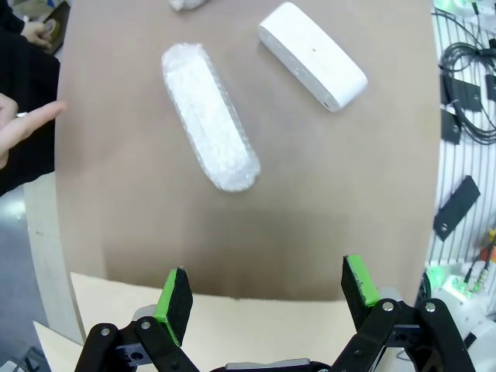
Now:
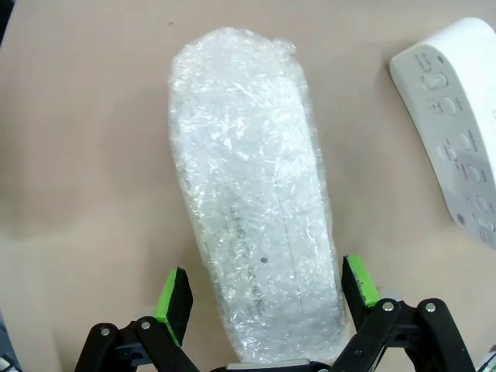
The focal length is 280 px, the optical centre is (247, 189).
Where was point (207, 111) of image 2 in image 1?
[174, 70]
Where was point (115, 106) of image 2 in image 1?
[136, 91]
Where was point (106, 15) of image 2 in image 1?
[123, 49]
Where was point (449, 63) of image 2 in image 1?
[267, 29]
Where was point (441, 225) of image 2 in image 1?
[321, 114]
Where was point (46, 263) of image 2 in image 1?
[100, 188]
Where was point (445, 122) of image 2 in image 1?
[285, 55]
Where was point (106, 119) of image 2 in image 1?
[133, 98]
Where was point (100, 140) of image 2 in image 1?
[131, 108]
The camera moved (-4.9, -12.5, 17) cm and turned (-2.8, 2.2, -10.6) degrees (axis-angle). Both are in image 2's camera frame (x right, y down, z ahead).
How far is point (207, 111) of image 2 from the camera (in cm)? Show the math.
In image 1: (174, 70)
Lens distortion: too large to triangulate
Depth by eye ~ 9.2 cm
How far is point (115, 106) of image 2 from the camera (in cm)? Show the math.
In image 1: (136, 91)
Lens distortion: too large to triangulate
Depth by eye ~ 16.9 cm
